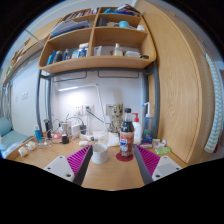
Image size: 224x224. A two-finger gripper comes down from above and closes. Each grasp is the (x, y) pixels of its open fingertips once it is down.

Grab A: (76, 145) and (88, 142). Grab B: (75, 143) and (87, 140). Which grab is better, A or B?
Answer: A

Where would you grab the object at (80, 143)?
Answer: [[77, 144], [90, 143]]

